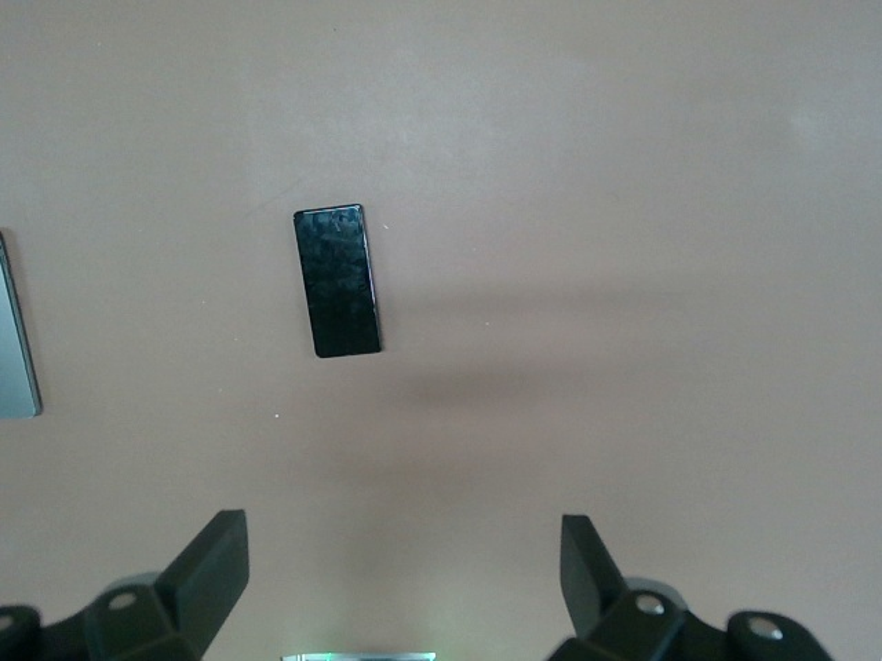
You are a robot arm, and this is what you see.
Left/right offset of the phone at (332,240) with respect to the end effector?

Left 4.0 inches.

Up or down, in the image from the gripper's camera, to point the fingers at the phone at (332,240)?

Up.

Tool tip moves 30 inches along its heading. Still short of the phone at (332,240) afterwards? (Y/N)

N.

